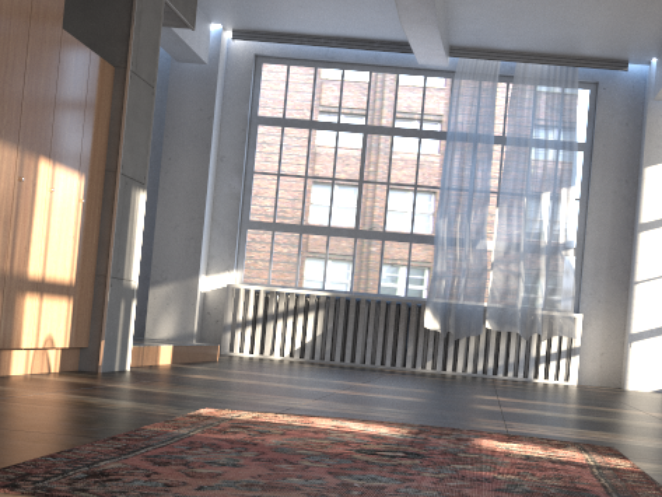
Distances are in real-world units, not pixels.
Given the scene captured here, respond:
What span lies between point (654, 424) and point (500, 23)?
7224 mm

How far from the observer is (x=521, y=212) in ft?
48.8

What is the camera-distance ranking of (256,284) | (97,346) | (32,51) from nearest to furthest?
(32,51), (97,346), (256,284)

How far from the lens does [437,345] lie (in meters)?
14.9

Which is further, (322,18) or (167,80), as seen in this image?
(167,80)

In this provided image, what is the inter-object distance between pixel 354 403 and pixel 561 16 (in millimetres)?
7299

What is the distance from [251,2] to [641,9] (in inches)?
170

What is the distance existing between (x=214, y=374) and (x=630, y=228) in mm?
7244

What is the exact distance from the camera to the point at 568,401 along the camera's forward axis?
9986 mm

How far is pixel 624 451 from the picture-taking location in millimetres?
5276

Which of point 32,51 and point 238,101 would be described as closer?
point 32,51

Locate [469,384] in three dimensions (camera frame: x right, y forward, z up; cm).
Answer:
(135, 1196, -132)

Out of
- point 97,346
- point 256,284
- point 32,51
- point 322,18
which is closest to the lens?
point 32,51

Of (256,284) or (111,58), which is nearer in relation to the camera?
(111,58)

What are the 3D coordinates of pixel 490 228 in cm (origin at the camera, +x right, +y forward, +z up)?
(197, 1519, 24)

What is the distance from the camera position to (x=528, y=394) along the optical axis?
10.7 m

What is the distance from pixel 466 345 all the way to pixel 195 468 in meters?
11.6

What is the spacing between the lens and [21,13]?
6903 mm

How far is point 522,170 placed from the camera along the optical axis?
49.2 ft

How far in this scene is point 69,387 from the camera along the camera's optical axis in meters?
6.62

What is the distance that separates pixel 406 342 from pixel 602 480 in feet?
37.1

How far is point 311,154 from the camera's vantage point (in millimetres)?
15533

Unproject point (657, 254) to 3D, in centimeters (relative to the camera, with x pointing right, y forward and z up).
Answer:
(390, 1458, -6)
